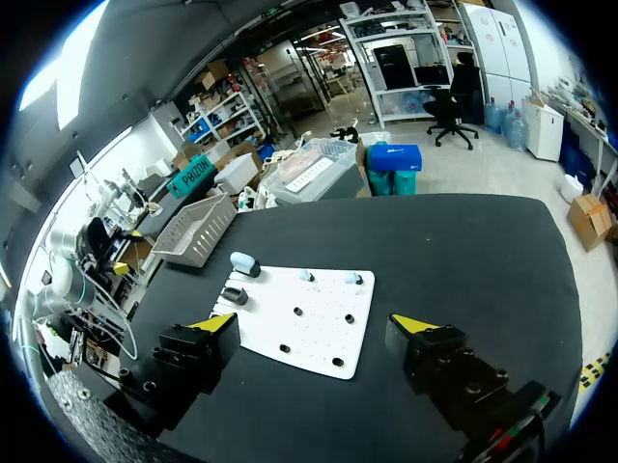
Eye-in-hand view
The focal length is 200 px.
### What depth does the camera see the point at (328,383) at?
about 21.2 centimeters

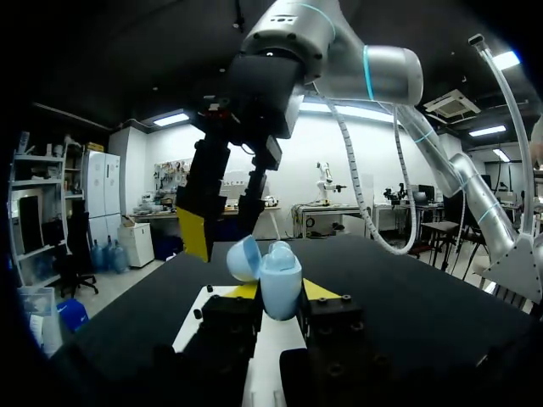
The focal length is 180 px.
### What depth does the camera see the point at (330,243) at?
about 61.4 centimeters

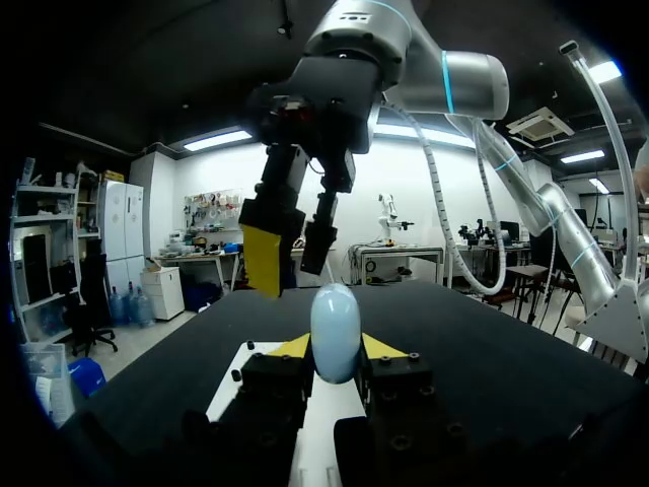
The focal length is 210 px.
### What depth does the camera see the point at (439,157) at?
about 309.0 centimeters

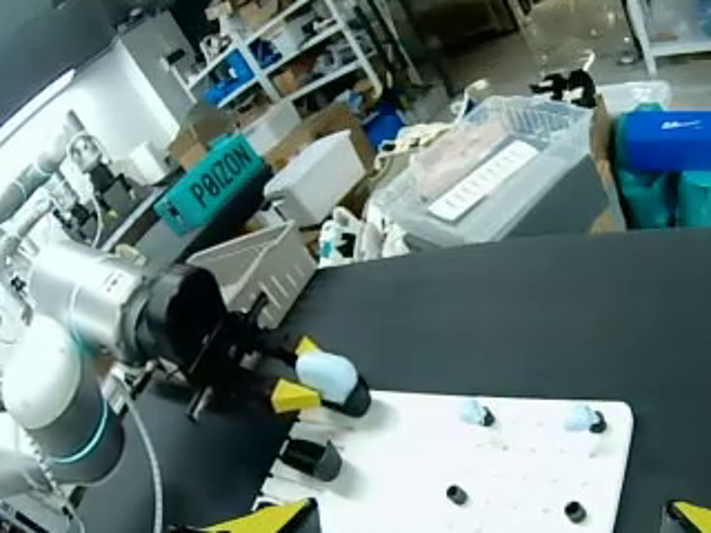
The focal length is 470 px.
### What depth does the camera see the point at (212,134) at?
about 353.1 centimeters

